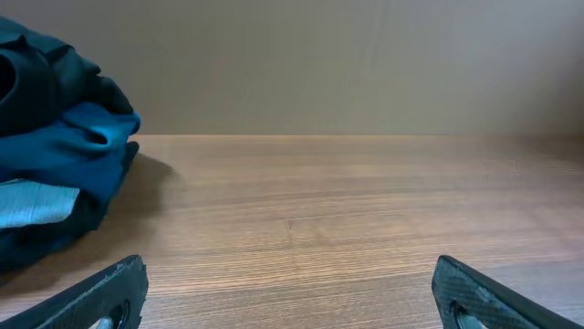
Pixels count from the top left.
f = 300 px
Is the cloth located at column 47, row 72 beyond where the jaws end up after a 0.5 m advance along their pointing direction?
no
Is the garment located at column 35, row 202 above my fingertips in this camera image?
yes
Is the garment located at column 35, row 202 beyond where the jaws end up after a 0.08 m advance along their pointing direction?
yes
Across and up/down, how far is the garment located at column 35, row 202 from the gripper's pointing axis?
left: 0.238 m, down: 0.078 m
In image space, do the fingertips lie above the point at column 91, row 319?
yes
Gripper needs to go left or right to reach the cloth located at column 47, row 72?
left
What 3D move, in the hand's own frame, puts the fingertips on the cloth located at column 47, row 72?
left: 0.237 m, up: 0.028 m, forward: 0.222 m
